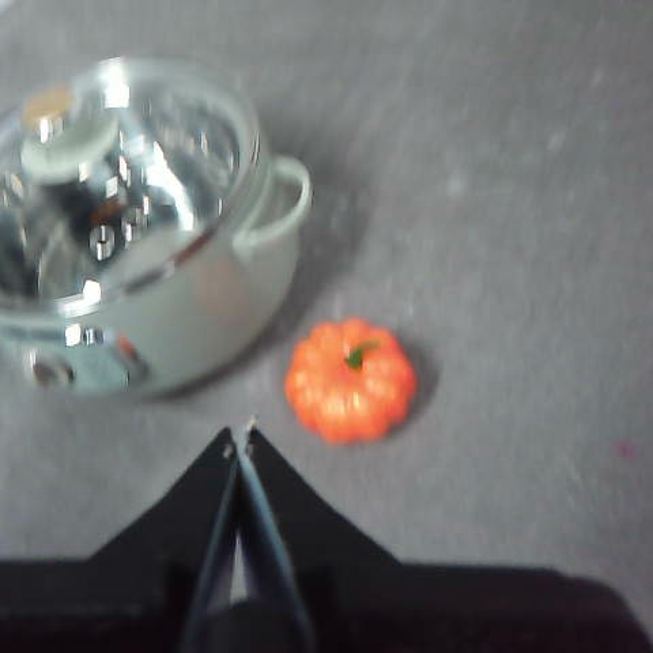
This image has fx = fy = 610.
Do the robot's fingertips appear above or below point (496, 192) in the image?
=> Below
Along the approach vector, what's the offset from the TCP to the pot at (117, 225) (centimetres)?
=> 42.3 centimetres
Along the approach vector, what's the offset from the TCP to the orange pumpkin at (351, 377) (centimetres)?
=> 22.8 centimetres
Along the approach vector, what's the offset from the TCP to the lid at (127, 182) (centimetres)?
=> 41.8 centimetres
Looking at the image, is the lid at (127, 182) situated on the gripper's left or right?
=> Left
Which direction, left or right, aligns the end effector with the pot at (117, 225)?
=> Left
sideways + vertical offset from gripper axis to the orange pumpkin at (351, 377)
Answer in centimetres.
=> 7.0 centimetres right, then 9.6 centimetres down
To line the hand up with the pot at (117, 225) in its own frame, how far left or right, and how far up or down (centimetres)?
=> 10.7 centimetres left, then 4.2 centimetres down
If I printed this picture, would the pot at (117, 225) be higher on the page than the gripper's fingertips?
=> Yes
